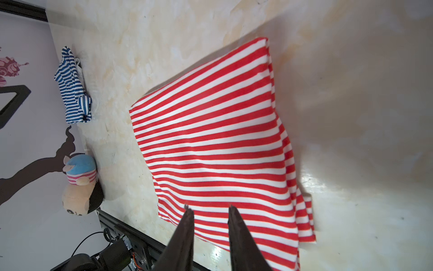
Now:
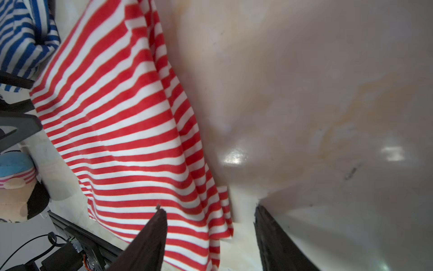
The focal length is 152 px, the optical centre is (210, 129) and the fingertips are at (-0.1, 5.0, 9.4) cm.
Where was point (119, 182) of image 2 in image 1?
[203, 186]
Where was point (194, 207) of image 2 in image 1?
[288, 211]
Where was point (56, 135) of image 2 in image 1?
[146, 144]
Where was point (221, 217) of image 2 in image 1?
[307, 223]
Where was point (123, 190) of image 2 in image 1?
[208, 192]
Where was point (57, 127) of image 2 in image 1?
[148, 137]
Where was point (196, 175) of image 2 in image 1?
[290, 184]
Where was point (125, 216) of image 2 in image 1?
[208, 216]
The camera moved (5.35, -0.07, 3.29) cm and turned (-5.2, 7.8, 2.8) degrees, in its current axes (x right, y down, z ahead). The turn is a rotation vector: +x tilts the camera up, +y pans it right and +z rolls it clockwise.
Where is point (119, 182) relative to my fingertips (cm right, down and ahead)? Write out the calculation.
In image 1: (203, 186)
Lens distortion: small
Without the rotation = (203, 186) rotated by (5.2, -7.8, -2.8) degrees = (185, 172)
Parallax in x = 185 - 119 = 66 px
Pixels from centre = 185 - 210 = -25 px
Depth = (focal length * move right - pixels from centre * move ahead) / parallax = (152 * 5.35 - (-25) * 3.29) / 66 = (813.2 - (-82.25)) / 66 = 895.45 / 66 = 13.6 cm
Right of the camera ≈ -8.2 cm
Down from the camera ≈ 4.4 cm
Offset = (right, down, depth) - fingertips = (-8.2, 4.4, 13.6) - (-0.1, 5.0, 9.4) = (-8.1, -0.6, 4.2) cm
Between the fingers? no
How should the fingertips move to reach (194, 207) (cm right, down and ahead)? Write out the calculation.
In image 1: (288, 211)
Lens distortion: small
Without the rotation = (288, 211) rotated by (5.2, -7.8, -2.8) degrees = (264, 187)
Parallax in x = 264 - 194 = 70 px
Pixels from centre = 264 - 210 = 54 px
Depth = (focal length * move right - pixels from centre * move ahead) / parallax = (152 * 5.35 - 54 * 3.29) / 70 = (813.2 - 177.66) / 70 = 635.54 / 70 = 9.1 cm
Right of the camera ≈ -1.0 cm
Down from the camera ≈ 4.4 cm
Offset = (right, down, depth) - fingertips = (-1.0, 4.4, 9.1) - (-0.1, 5.0, 9.4) = (-0.9, -0.6, -0.3) cm
Between the fingers? yes
